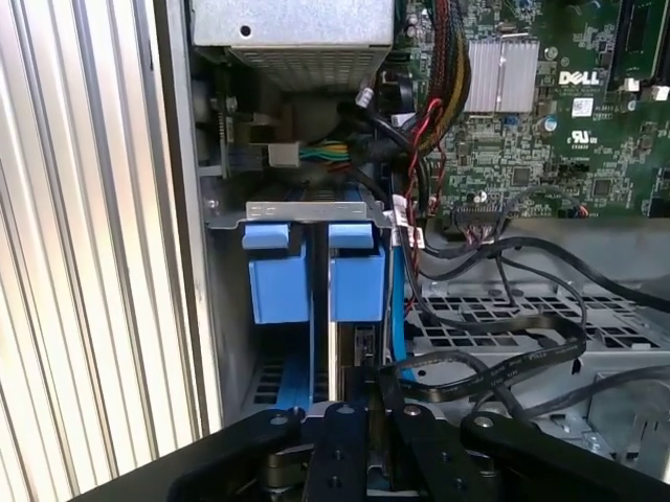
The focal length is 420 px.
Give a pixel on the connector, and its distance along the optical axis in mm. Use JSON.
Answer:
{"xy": [363, 351], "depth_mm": 175}

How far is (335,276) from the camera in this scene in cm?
16.0

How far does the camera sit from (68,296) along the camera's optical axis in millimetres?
314

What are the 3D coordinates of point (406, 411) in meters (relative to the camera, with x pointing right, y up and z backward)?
(0.020, -0.042, -0.112)

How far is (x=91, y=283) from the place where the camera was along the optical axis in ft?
1.024

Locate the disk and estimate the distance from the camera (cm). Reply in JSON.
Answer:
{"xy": [282, 291], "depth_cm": 16.2}

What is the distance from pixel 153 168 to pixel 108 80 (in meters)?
0.064

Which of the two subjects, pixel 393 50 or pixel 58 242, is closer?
pixel 393 50

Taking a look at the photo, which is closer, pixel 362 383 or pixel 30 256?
pixel 362 383

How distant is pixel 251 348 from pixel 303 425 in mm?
135

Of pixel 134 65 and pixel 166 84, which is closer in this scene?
pixel 166 84

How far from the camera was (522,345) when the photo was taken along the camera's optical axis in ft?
0.810

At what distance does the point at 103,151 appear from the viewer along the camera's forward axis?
0.289 m

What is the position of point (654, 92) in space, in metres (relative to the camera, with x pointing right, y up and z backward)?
(0.204, 0.105, -0.261)

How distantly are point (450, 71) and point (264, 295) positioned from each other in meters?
0.146

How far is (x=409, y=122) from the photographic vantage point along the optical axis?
23.0 cm

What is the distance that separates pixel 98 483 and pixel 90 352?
4.78 inches

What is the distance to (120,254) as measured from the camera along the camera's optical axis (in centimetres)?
30.8

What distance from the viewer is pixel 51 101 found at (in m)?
0.279
